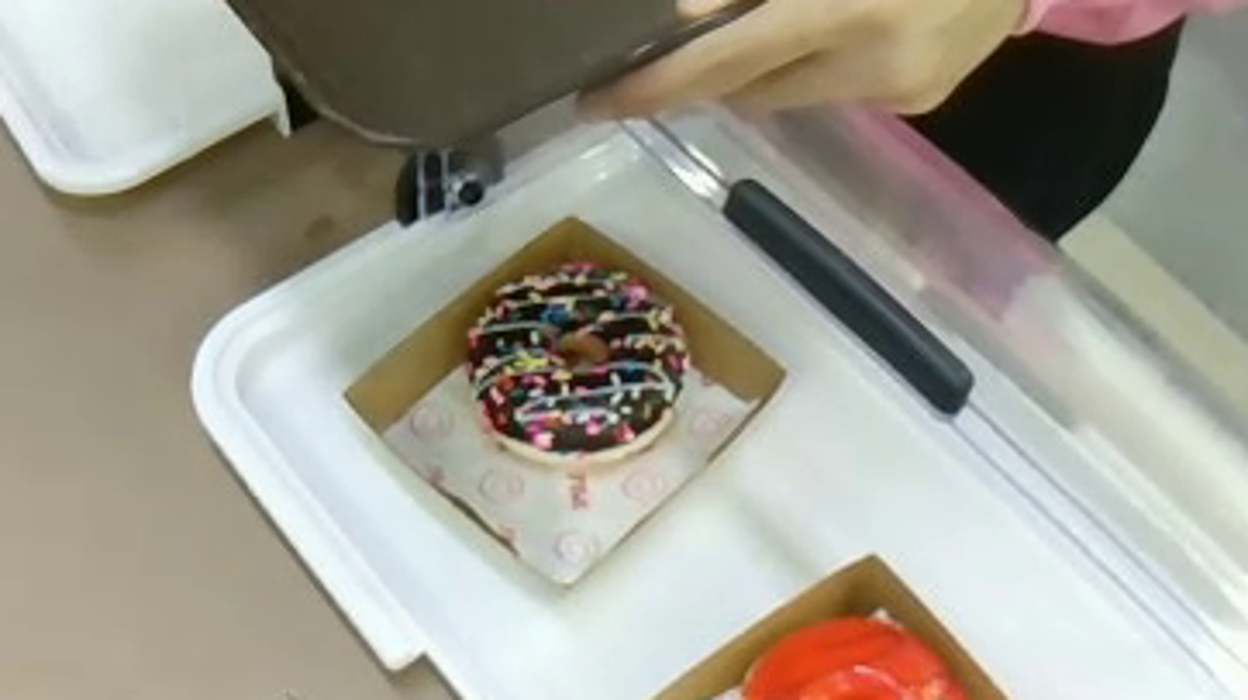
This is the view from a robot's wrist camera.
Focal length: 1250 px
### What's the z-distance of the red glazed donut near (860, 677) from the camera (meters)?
about 0.450 m

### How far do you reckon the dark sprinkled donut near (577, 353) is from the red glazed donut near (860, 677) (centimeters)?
about 17.8 cm

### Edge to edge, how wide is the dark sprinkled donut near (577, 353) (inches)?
about 3.6 in

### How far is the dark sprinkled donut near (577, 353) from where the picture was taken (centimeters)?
about 52.2 cm

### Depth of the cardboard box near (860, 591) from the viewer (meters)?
about 0.484 m

